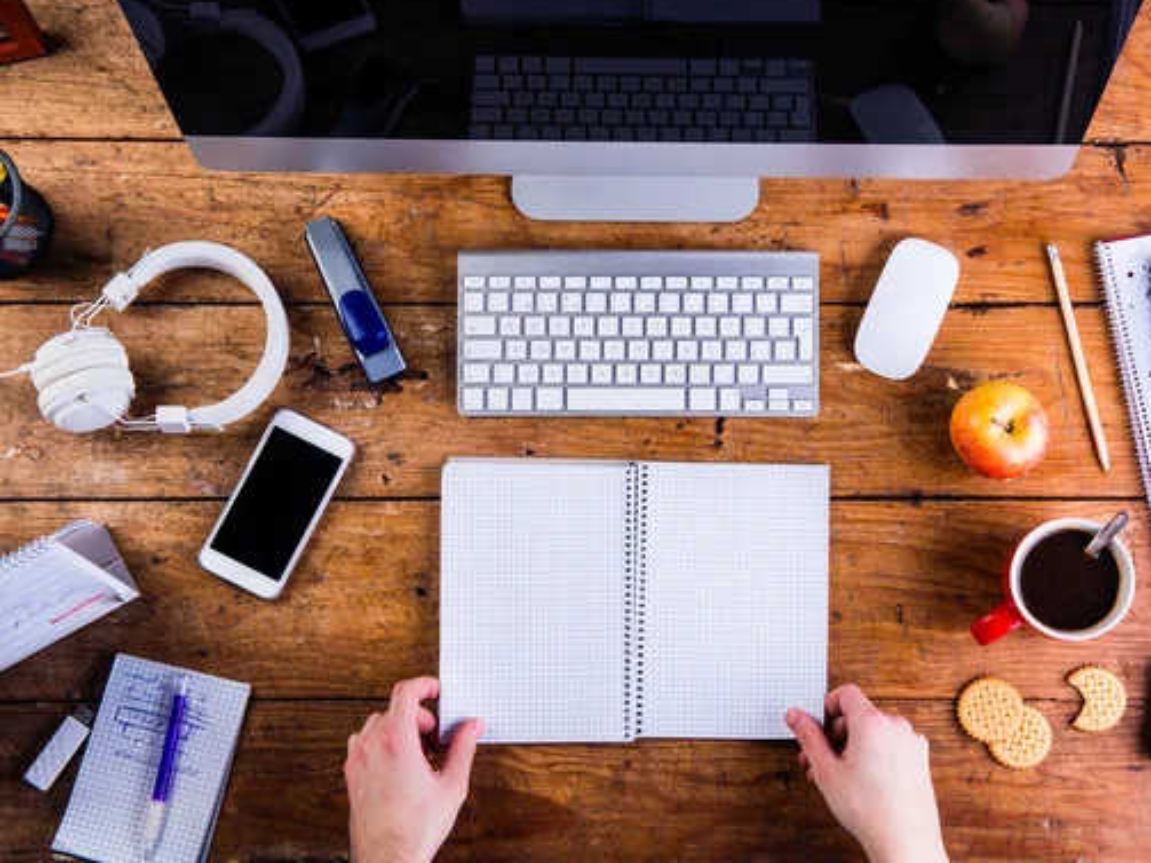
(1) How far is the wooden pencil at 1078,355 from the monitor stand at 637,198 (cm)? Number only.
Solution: 36.8
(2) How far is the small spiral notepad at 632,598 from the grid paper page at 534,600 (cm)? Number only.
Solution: 7.5
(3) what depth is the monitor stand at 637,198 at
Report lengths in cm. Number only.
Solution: 109.0
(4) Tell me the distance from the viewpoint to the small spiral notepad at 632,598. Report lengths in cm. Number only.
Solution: 106.5
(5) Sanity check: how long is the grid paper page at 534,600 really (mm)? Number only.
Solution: 213
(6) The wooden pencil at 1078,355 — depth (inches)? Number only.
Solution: 43.2
